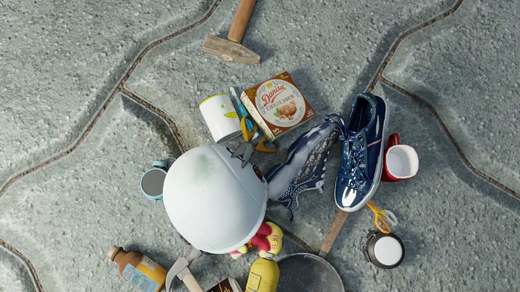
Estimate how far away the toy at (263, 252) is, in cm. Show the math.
Opposite edges: (234, 259), (275, 224)
Actual span across the line of sight: about 13.3 cm
Span in the image = sqrt((275 - 234)^2 + (259 - 224)^2) = 54 px
Focal length: about 370 px
Distance from the camera = focal length * actual span / span in the image = 370 * 13.3 / 54 = 91.1 cm
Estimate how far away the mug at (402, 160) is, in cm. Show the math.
Opposite edges: (395, 133), (395, 181)
Actual span across the line of sight: about 12.1 cm
Span in the image = 181 - 133 = 48 px
Distance from the camera = focal length * actual span / span in the image = 370 * 12.1 / 48 = 93.3 cm
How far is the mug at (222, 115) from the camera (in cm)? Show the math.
Opposite edges: (211, 96), (231, 139)
Actual span across the line of sight: about 12.2 cm
Span in the image = sqrt((231 - 211)^2 + (139 - 96)^2) = 47 px
Distance from the camera = focal length * actual span / span in the image = 370 * 12.2 / 47 = 96.0 cm
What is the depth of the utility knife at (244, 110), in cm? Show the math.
Opposite edges: (230, 86), (256, 138)
Actual span across the line of sight: about 15.3 cm
Span in the image = sqrt((256 - 230)^2 + (138 - 86)^2) = 58 px
Distance from the camera = focal length * actual span / span in the image = 370 * 15.3 / 58 = 97.6 cm
